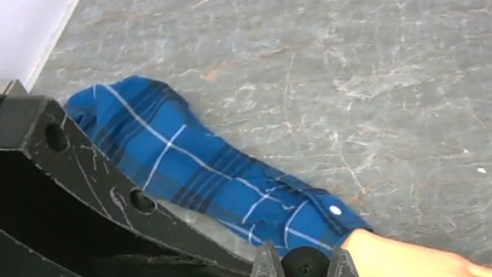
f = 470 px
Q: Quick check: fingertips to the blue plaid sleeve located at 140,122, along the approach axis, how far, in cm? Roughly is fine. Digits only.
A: 31
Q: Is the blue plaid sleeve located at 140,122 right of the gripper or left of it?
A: left
